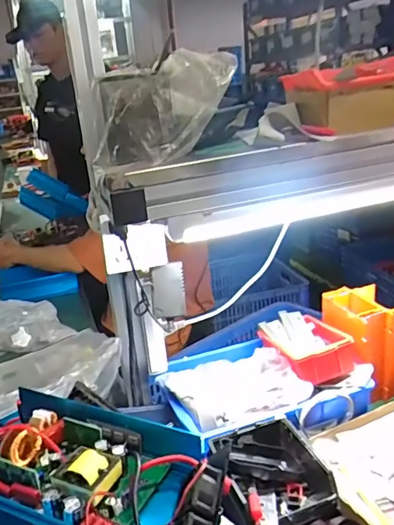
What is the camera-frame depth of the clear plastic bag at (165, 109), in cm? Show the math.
Opposite edges: (96, 82), (230, 82)
True size parallel to the image plane: about 15.2 cm
Size in pixels = 230 - 96 = 134 px
Focal length: about 500 px
Distance = focal length * true size / size in pixels = 500 * 15.2 / 134 = 56.7 cm
